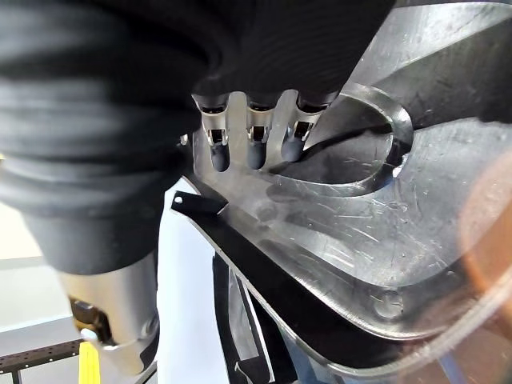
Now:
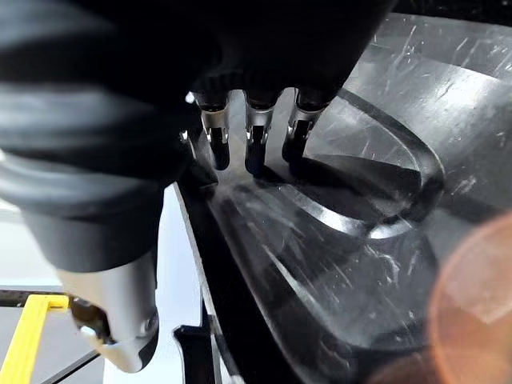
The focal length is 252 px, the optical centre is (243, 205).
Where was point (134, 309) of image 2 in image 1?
on the gripper
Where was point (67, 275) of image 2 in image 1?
on the gripper
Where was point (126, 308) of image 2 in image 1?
on the gripper
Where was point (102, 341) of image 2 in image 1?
on the gripper
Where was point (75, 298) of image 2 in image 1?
on the gripper
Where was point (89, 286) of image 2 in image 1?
on the gripper
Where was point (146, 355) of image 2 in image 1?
on the gripper
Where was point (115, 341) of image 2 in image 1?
on the gripper
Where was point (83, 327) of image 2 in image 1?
on the gripper
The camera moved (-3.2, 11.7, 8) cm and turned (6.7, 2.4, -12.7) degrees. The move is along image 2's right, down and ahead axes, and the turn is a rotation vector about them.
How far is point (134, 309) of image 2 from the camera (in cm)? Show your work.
Match in image 1: it moves with the camera, so can't triangulate
Estimated depth ≈ 7.6 cm
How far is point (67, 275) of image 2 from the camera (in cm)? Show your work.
Match in image 1: it moves with the camera, so can't triangulate
Estimated depth ≈ 6.5 cm
